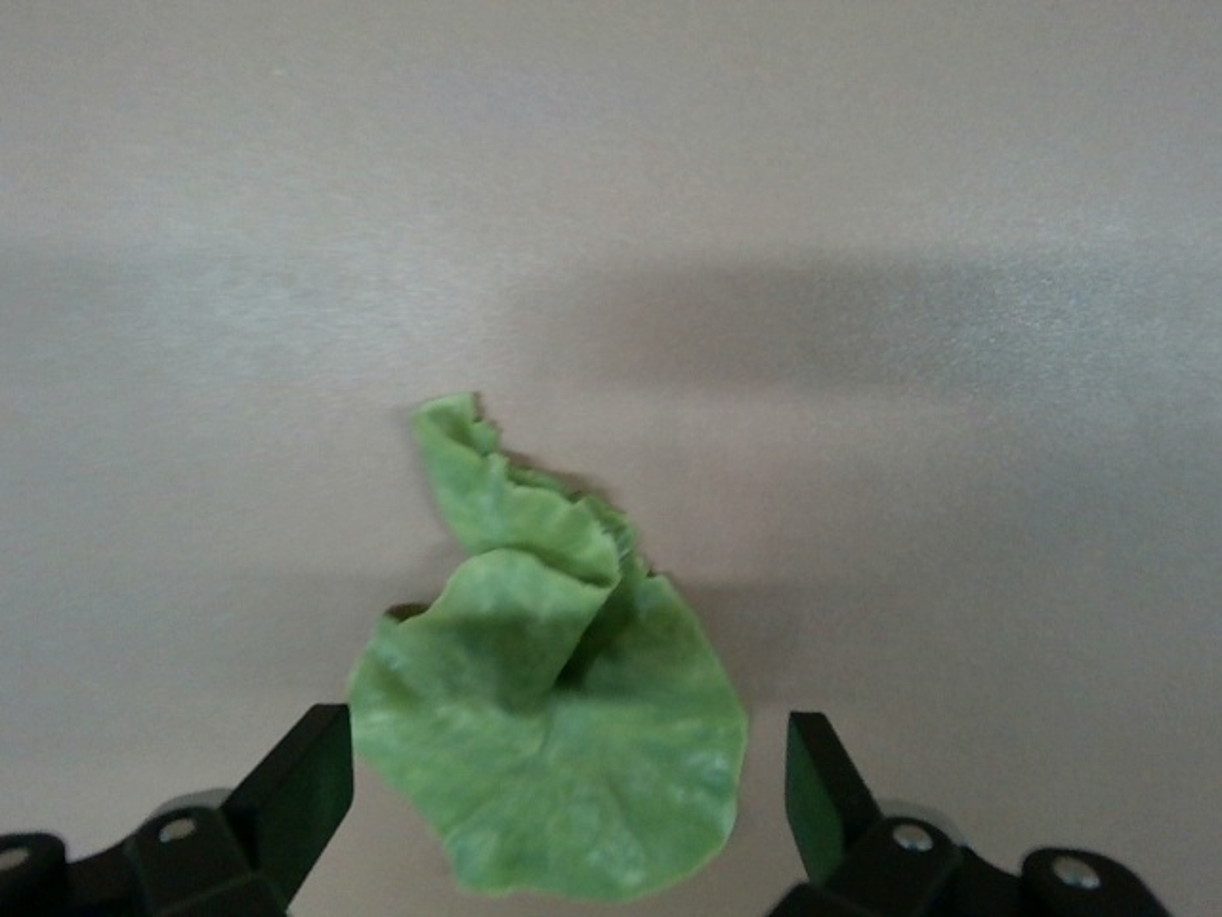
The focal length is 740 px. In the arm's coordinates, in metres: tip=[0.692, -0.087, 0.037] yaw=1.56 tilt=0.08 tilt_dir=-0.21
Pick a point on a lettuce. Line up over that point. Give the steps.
Lettuce: pixel (543, 671)
Spot straight below the gripper: (581, 671)
Offset right in the picture ≈ -0.010 m
Offset up in the picture ≈ 0.003 m
Picture right, in the arm's axes = (cos(yaw), sin(yaw)) = (cos(1.56), sin(1.56)) = (0.011, 1.000)
Picture up, in the arm's axes = (-sin(yaw), cos(yaw)) = (-1.000, 0.011)
Move = offset right × picture right + offset up × picture up = -0.010 × (0.011, 1.000) + 0.003 × (-1.000, 0.011) = (-0.003, -0.010) m
Target = tip + move = (0.692, -0.087) + (-0.003, -0.010) = (0.689, -0.097) m
Distance to move = √((-0.003)² + (-0.010)²) = 0.010 m
Lined up before moving (within 0.02 m)? 0.010 < 0.02, so yes
